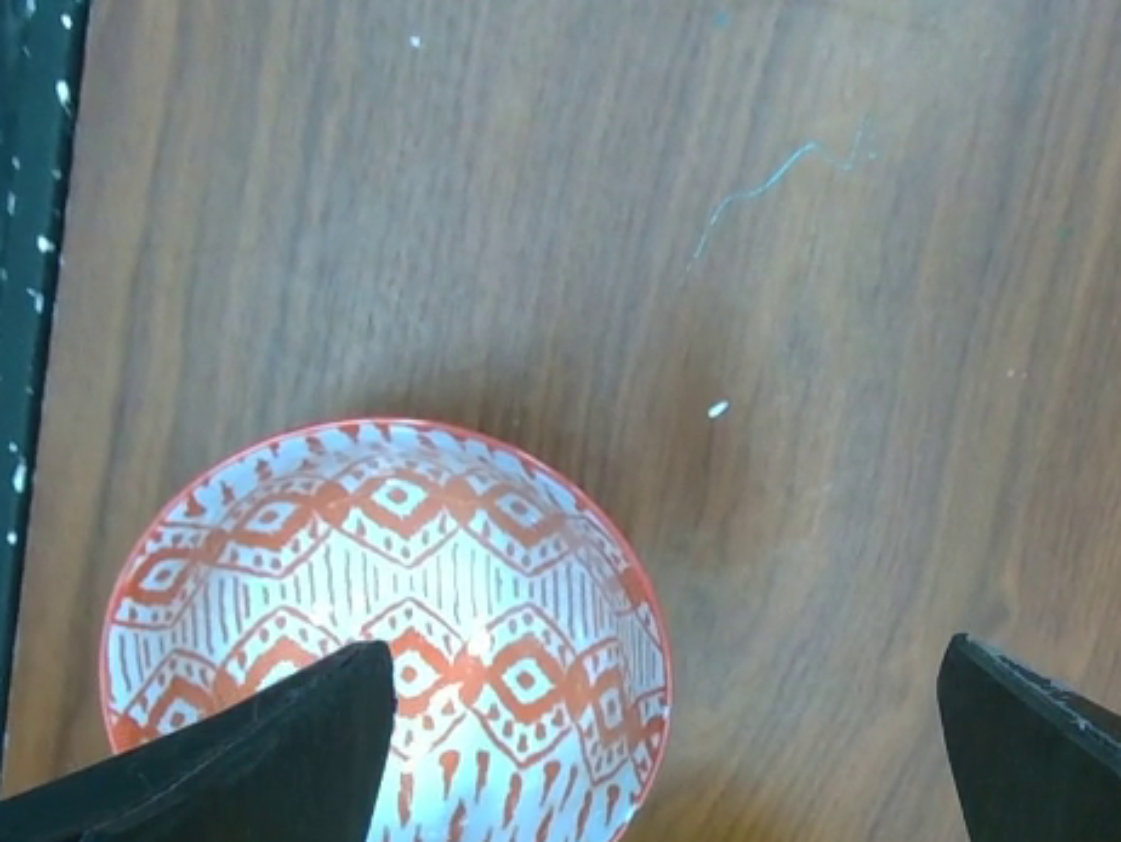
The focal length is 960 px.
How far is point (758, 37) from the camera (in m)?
0.22
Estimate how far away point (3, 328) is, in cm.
22.4
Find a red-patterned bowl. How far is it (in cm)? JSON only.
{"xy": [423, 539], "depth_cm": 23.6}
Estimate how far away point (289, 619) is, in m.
0.23
